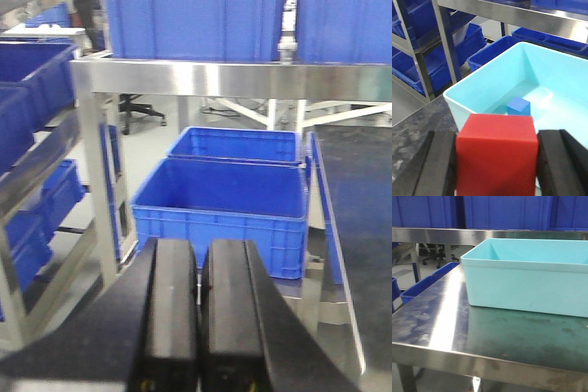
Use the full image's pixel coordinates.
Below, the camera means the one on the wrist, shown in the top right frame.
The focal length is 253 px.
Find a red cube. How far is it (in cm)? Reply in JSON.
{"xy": [496, 156], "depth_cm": 10.5}
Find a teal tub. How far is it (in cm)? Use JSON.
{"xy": [486, 89], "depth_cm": 50.9}
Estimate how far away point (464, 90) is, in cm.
47.0
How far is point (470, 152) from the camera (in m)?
0.10
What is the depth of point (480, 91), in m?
0.50
